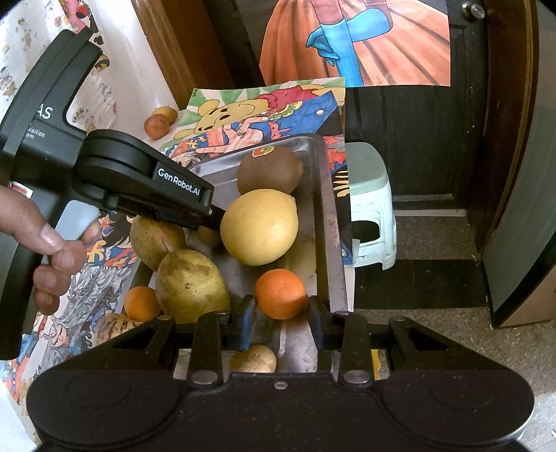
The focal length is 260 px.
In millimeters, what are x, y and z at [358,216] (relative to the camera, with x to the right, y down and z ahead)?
(217, -67, 702)

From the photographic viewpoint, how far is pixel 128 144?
10.0 centimetres

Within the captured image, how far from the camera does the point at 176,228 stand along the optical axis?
8.90 inches

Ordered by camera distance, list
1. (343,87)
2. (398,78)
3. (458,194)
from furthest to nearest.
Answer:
(458,194) → (398,78) → (343,87)

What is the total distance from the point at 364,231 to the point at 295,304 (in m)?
0.65

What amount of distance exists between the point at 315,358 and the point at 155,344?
105mm

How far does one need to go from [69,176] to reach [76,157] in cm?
1.1

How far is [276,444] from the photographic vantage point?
1.44 inches

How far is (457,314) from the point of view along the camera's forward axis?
66.3 centimetres

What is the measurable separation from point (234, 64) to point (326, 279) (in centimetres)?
78.0

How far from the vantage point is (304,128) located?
31.8cm

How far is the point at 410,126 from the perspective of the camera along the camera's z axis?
72.4 cm

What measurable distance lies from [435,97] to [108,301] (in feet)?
3.04

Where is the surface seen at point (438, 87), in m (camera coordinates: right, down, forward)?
(0.484, -0.470, 0.590)

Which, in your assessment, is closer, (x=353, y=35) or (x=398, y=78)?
(x=353, y=35)

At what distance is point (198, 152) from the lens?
384 millimetres

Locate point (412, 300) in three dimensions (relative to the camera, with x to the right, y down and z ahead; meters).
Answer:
(0.424, 0.194, 0.750)

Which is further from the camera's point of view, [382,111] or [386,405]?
[382,111]

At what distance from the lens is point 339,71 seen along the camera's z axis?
25.07 inches

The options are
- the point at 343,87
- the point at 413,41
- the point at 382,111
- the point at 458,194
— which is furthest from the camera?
the point at 458,194

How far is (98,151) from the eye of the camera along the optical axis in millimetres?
92

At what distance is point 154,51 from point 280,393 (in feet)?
2.35

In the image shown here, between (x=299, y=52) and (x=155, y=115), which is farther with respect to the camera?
(x=299, y=52)
